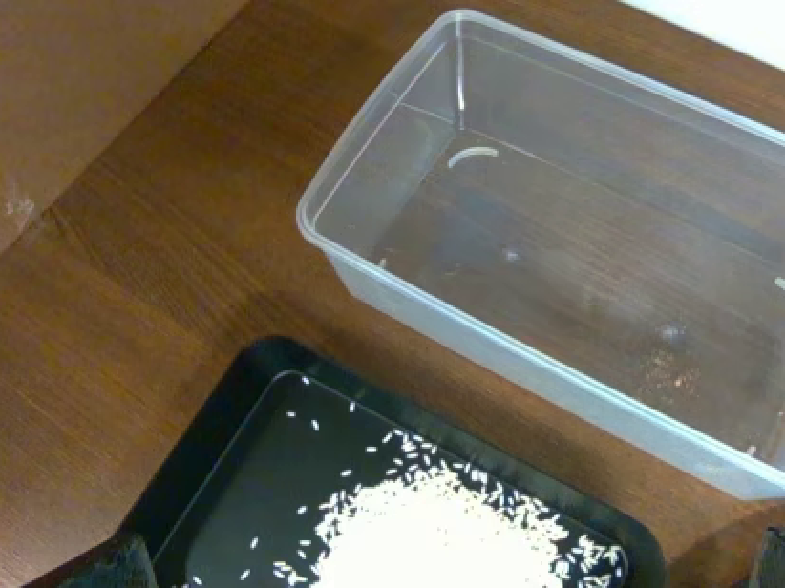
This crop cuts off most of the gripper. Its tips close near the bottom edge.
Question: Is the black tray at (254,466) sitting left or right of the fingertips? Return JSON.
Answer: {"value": "left"}

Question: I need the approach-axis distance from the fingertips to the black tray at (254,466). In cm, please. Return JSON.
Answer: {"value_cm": 24.4}

